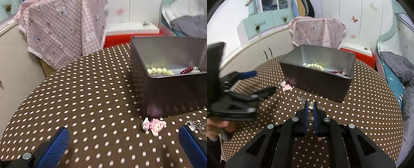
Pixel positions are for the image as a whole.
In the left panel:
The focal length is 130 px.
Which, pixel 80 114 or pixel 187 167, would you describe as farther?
pixel 80 114

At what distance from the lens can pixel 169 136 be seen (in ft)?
0.43

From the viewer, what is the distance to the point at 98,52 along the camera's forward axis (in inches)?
11.51

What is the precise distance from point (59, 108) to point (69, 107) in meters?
0.02

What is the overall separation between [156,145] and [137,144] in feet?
0.07

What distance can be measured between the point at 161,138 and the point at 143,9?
160.2cm

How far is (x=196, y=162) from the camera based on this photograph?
6.2cm

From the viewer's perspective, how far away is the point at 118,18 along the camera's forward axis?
1.45m

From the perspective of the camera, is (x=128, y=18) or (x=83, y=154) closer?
(x=83, y=154)

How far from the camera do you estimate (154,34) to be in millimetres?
1257

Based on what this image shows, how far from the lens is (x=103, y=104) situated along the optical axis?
0.18m

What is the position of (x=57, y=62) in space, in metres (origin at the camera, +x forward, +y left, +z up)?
(0.966, 0.343, 0.158)

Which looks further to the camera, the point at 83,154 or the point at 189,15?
the point at 189,15

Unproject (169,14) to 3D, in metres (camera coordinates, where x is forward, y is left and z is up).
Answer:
(1.233, -0.704, 0.799)

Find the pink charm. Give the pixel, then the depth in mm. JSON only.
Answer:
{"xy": [154, 125], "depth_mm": 141}

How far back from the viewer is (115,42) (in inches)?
51.19

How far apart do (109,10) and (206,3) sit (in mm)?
1310

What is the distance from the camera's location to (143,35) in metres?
1.27
